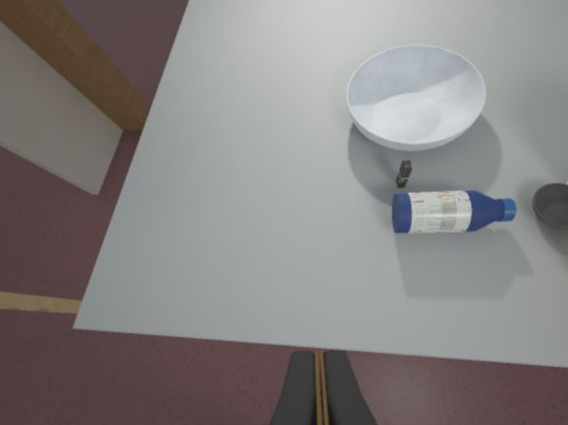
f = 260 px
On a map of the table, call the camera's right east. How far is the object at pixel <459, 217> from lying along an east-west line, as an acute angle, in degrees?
roughly 4°
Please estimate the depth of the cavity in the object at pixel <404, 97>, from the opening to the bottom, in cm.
roughly 5.0 cm
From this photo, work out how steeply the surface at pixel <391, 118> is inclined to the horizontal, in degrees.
roughly 0°
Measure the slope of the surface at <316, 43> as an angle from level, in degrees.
roughly 0°
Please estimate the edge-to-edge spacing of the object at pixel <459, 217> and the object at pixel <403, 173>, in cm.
roughly 2.6 cm
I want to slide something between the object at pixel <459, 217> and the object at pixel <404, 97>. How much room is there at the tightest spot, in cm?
roughly 6.8 cm
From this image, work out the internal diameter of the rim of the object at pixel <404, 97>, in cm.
roughly 19.6 cm
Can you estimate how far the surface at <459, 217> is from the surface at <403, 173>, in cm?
roughly 9.2 cm
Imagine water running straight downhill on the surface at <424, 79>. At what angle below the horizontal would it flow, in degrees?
roughly 33°
